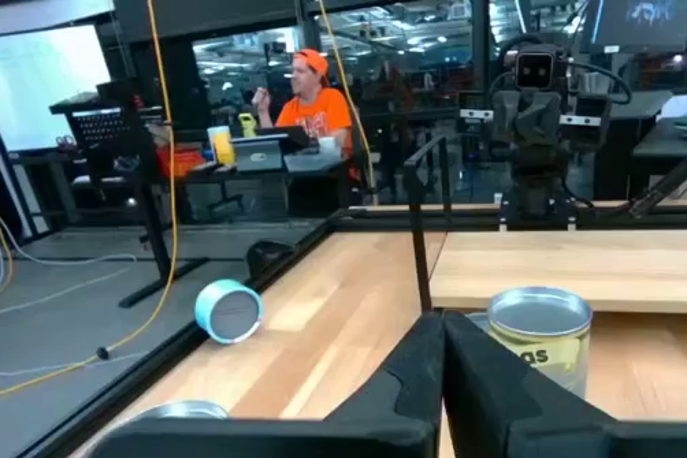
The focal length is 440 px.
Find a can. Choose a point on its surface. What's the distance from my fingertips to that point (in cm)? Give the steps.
Where the fingertips would meet: at (438, 328), depth ≈ 11.0 cm
Can: at (539, 316), depth ≈ 28.6 cm
Ahead = object depth - fingertip depth = 28.6 - 11.0 = 17.6 cm
Right of the fingertips ≈ 8.2 cm
Down from the fingertips ≈ 2.3 cm
Distance = √(ahead² + right² + down²) = √(17.6² + 8.2² + 2.3²) = 19.6 cm
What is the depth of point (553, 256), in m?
0.51
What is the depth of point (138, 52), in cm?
332.2
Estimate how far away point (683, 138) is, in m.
1.01
